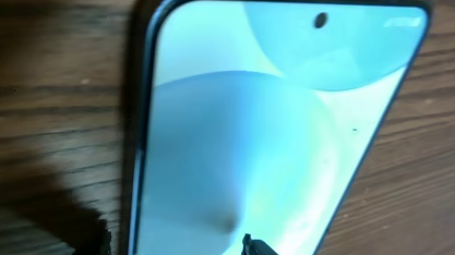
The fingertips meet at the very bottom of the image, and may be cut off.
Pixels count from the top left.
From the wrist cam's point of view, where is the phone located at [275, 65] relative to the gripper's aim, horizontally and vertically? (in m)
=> right 0.022, up 0.050
